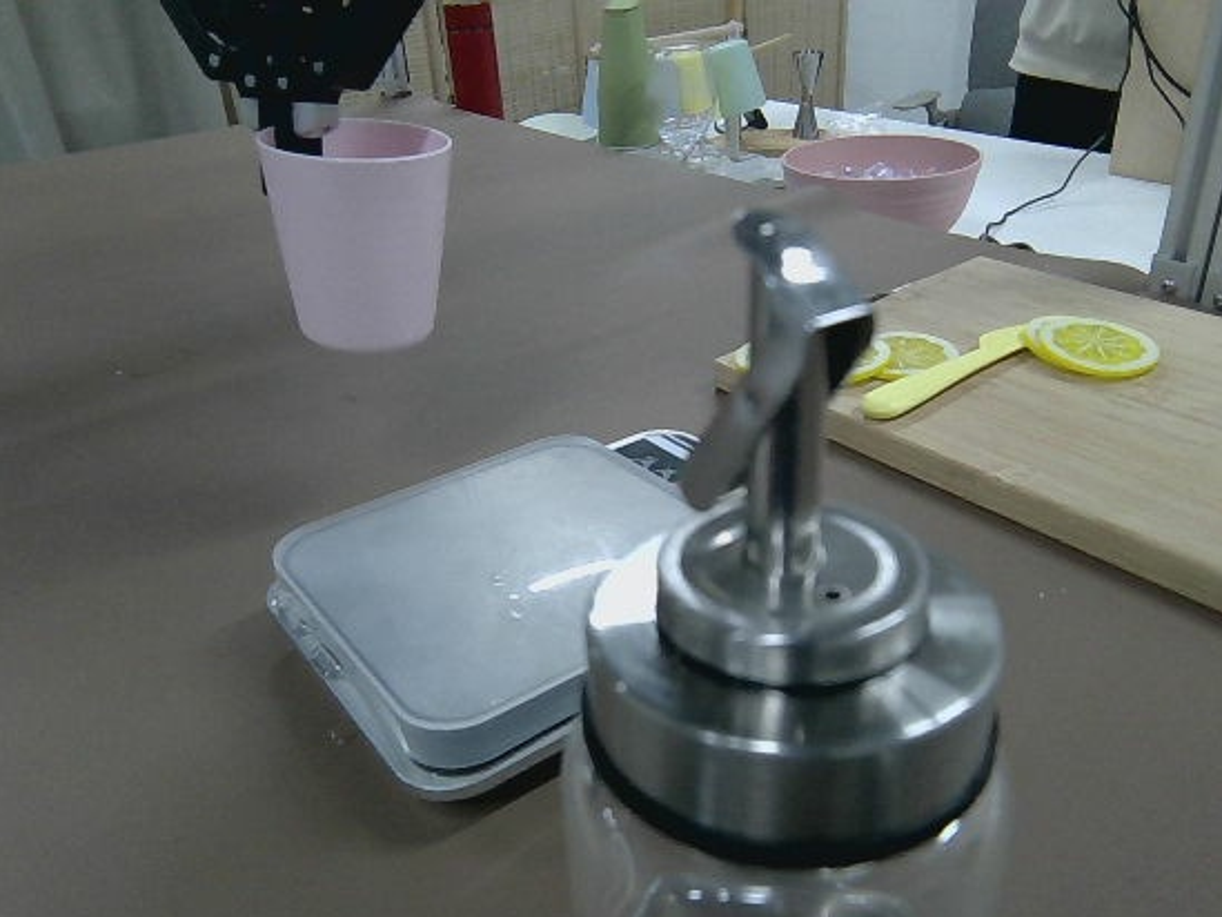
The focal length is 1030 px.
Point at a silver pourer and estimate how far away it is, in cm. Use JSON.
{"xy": [793, 668], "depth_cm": 11.5}
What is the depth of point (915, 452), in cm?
47.0
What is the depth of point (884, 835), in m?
0.12
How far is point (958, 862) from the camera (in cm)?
12.7
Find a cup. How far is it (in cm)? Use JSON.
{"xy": [359, 210], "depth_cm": 42.8}
